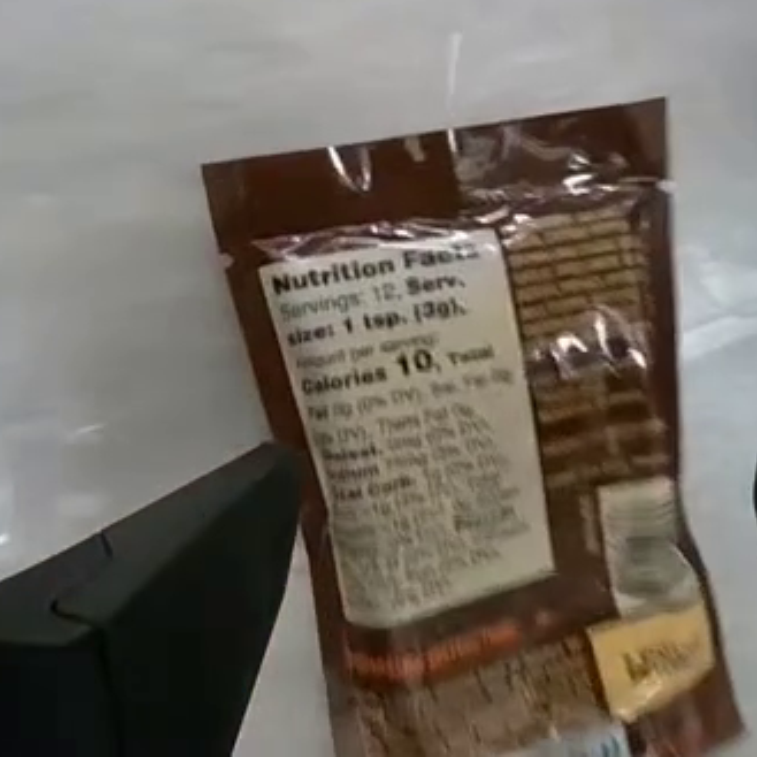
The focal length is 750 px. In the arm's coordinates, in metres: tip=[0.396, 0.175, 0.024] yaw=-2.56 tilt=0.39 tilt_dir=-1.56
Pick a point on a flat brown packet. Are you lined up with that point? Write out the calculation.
Flat brown packet: at (475, 392)
Where the gripper would land: (504, 459)
Gap right in the picture ≈ -0.005 m
Gap up in the picture ≈ 0.012 m
Picture right, in the arm's axes = (cos(yaw), sin(yaw)) = (cos(-2.56), sin(-2.56)) = (-0.836, -0.549)
Picture up, in the arm's axes = (-sin(yaw), cos(yaw)) = (0.549, -0.836)
Move = gap right × picture right + gap up × picture up = -0.005 × (-0.836, -0.549) + 0.012 × (0.549, -0.836) = (0.011, -0.007) m
Goal = tip + move = (0.396, 0.175) + (0.011, -0.007) = (0.407, 0.168) m
Distance to move = √(0.011² + (-0.007)²) = 0.013 m
Lined up (within 0.02 m)? 0.013 < 0.02, so yes
